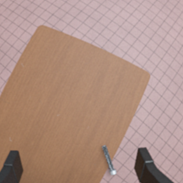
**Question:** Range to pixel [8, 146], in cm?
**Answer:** Around 28 cm.

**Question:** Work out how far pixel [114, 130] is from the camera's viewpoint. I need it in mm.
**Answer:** About 290 mm.

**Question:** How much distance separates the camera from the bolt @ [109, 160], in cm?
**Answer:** Looks like 27 cm.

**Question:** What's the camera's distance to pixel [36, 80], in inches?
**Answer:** Somewhere near 12 in.

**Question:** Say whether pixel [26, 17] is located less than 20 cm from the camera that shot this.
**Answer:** No

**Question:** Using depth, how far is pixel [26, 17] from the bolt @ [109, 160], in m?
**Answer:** 0.30 m

